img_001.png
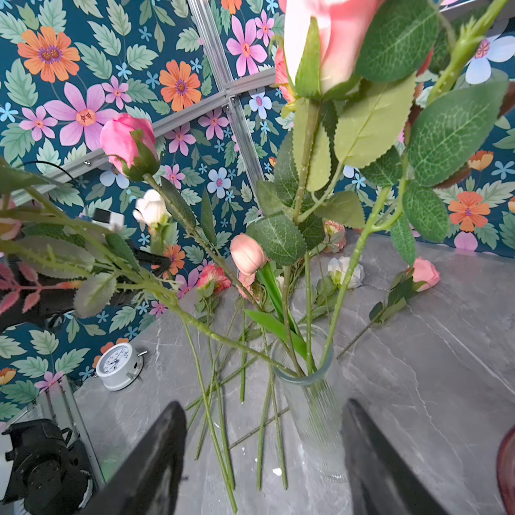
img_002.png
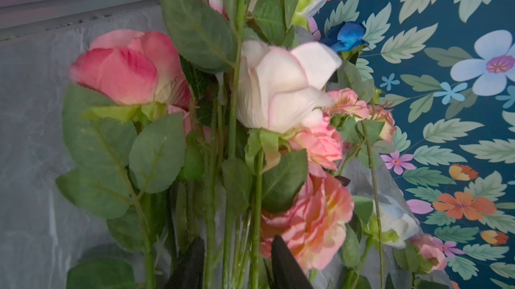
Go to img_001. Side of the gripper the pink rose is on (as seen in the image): right
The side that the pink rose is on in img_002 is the left.
